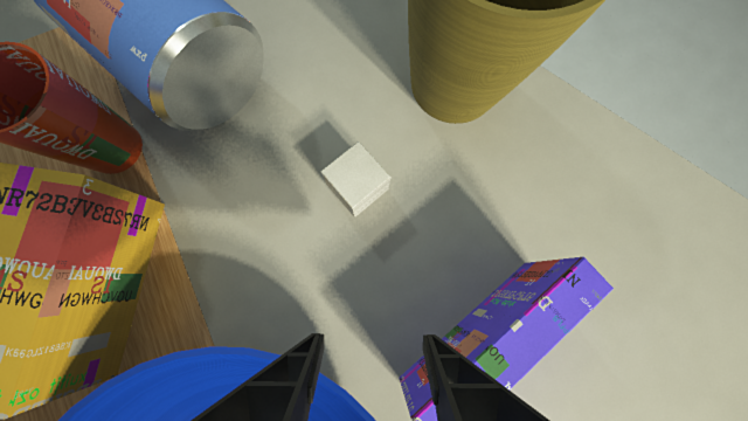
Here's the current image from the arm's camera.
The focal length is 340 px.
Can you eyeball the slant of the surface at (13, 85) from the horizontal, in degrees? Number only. 87
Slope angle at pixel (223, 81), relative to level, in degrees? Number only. 90
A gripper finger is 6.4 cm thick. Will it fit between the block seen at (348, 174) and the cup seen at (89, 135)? Yes
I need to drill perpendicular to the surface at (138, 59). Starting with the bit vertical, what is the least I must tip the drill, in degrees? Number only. 35
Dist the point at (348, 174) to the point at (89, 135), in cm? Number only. 13.9
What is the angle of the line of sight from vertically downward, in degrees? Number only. 12
